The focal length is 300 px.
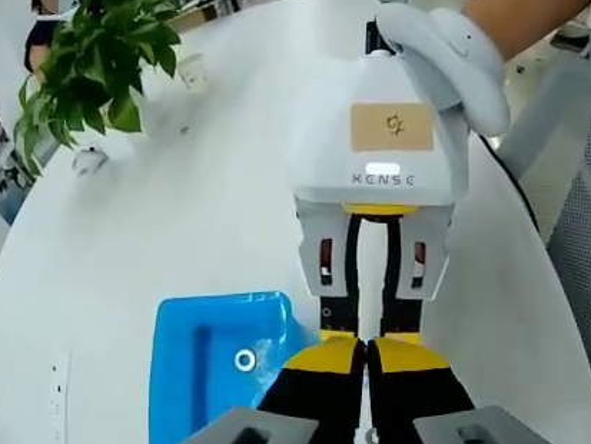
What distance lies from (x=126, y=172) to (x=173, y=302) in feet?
1.246

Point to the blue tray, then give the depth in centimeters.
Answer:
(192, 396), 23.0 centimeters

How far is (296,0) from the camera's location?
1.145m

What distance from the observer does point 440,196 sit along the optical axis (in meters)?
0.087

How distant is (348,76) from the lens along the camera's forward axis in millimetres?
90

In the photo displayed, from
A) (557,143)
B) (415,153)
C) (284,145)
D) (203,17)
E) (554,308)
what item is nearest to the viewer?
(415,153)

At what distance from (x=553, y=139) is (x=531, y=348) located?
0.227 meters

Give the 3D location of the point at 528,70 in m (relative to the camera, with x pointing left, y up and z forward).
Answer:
(-1.689, 1.145, 1.555)

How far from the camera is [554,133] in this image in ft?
0.748

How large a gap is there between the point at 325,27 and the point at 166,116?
0.505 meters

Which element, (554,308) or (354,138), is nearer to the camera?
(354,138)

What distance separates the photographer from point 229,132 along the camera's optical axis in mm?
479

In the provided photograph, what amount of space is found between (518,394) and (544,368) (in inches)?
1.24

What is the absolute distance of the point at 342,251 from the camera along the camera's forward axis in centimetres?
16.2

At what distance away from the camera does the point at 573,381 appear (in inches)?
5.51

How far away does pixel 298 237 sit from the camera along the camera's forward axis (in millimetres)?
312

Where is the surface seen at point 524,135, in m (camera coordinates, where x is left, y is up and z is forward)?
(-0.256, 0.098, 0.262)

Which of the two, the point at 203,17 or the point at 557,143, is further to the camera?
the point at 203,17

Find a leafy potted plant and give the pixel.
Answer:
(100, 56)
